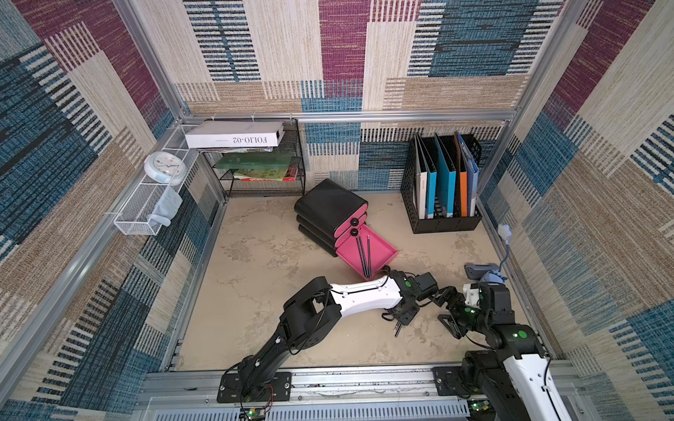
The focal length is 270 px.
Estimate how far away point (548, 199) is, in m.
0.848
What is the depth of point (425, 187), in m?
0.910
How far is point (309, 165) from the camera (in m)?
1.150
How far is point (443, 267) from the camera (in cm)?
98.8
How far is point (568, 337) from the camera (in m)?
0.791
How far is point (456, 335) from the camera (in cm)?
72.6
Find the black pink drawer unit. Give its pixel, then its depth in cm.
(336, 225), 88.4 cm
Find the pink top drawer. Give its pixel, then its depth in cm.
(354, 217), 92.4 cm
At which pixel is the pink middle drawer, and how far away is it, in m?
(345, 235), 0.949 m
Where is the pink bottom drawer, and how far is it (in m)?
(382, 251), 1.019 m
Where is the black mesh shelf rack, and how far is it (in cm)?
(278, 171), 104.3 cm
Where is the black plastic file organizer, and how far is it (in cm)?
(437, 189), 92.0 cm
